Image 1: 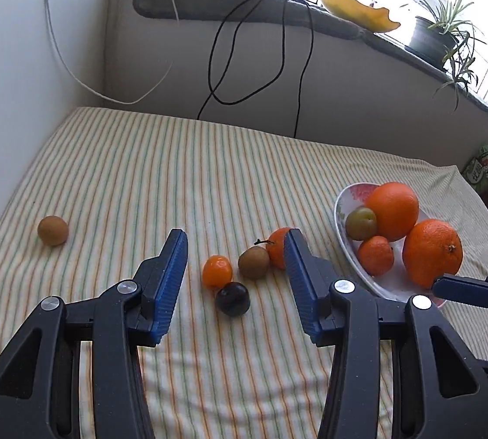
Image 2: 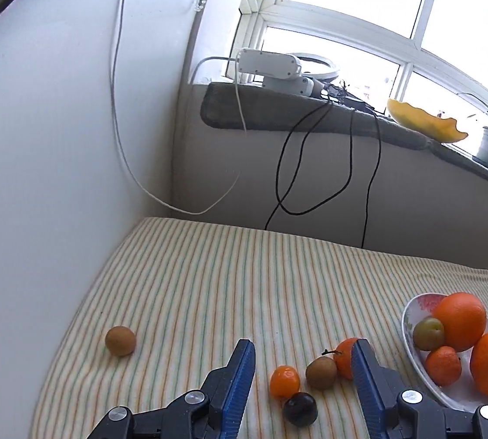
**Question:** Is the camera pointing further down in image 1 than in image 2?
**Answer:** yes

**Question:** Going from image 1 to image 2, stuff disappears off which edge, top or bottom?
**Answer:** bottom

